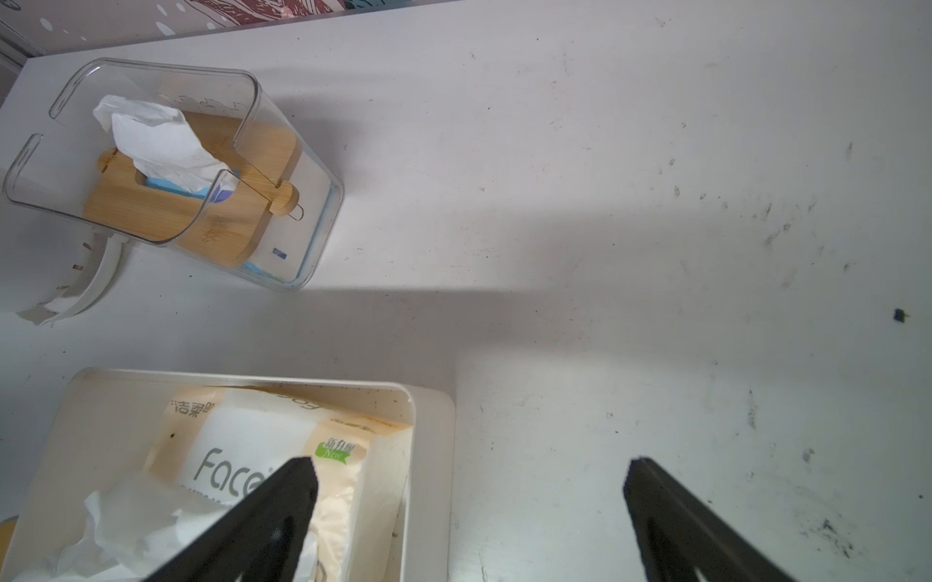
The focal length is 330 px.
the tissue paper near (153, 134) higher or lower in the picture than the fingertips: higher
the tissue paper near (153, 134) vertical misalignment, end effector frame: up by 0.077 meters
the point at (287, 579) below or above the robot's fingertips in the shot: below
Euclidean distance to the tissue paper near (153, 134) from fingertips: 0.265 meters
